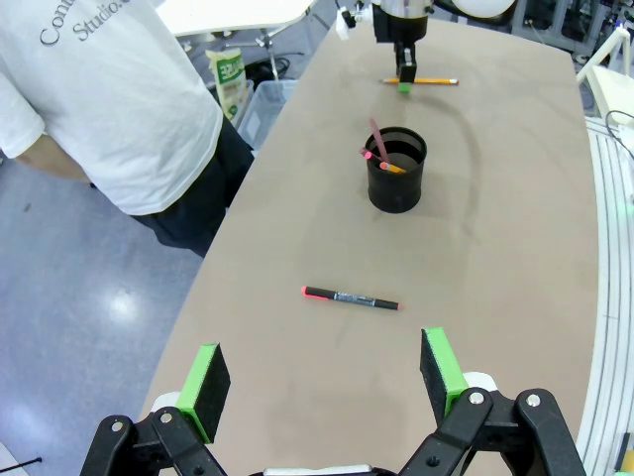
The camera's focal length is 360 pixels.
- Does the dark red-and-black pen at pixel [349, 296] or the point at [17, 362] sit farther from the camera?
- the point at [17, 362]
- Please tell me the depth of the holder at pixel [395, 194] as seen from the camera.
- 0.489 meters
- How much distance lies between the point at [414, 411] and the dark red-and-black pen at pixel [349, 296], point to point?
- 0.175 meters
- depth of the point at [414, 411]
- 0.406 meters
